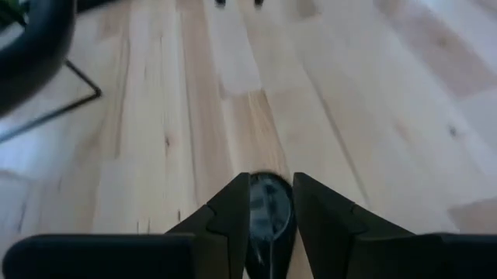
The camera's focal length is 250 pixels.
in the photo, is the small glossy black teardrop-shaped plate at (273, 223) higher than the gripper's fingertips No.
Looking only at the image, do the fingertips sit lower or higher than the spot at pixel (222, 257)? In the image, the fingertips appear higher than the spot at pixel (222, 257).
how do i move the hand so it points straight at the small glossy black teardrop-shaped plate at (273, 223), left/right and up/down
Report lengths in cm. Move 0.6 cm to the right and 5.9 cm down.
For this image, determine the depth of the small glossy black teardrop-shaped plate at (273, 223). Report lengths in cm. It's 17.6 cm away.
